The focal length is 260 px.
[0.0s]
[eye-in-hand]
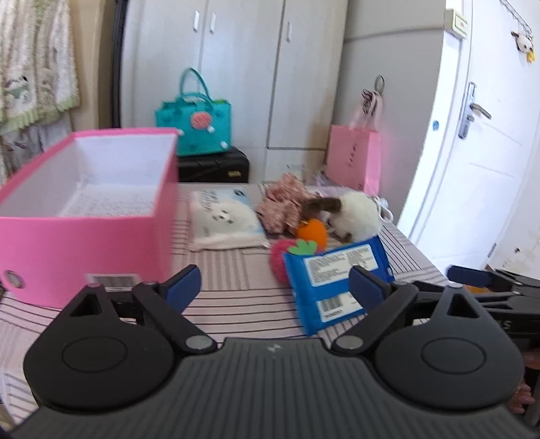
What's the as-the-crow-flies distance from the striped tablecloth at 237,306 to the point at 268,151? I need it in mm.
1101 mm
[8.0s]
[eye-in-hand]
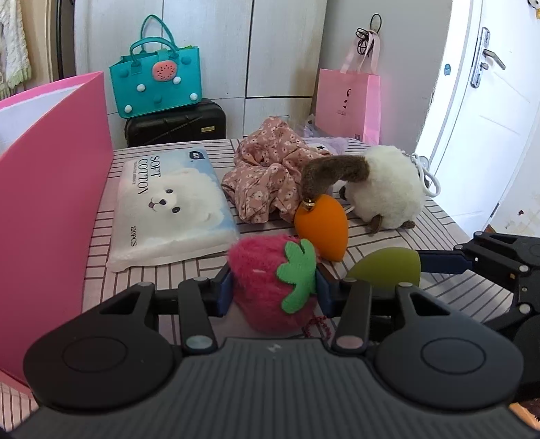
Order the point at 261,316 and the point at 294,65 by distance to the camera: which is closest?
the point at 261,316
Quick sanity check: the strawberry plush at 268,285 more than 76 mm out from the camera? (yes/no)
yes
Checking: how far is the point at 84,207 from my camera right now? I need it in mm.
162 mm
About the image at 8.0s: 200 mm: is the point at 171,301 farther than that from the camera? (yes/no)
no
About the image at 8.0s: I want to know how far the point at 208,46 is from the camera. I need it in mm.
800 mm
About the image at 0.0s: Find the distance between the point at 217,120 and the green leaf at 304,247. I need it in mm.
801 mm
